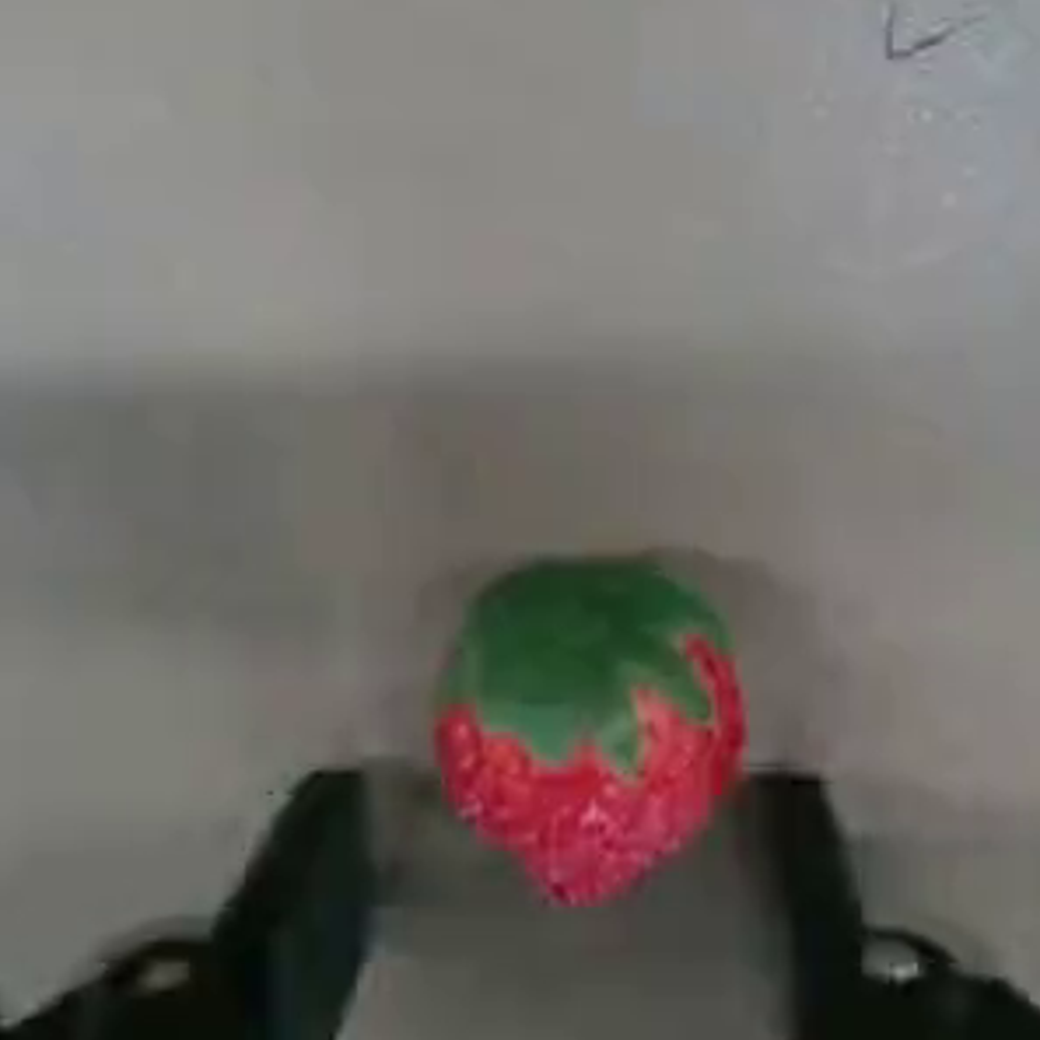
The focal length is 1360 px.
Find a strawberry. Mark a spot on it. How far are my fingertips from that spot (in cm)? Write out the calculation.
Where the fingertips would meet: at (567, 828), depth ≈ 15.6 cm
Strawberry: at (590, 733), depth ≈ 13.2 cm
Ahead = object depth - fingertip depth = 13.2 - 15.6 = -2.4 cm
Right of the fingertips ≈ 0.3 cm
Down from the fingertips ≈ -1.7 cm
Straight-line distance = √(ahead² + right² + down²) = √((-2.4)² + 0.3² + (-1.7)²) = 3.0 cm
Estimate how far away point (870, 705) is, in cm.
15.5
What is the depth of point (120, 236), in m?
0.154
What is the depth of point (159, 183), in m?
0.154
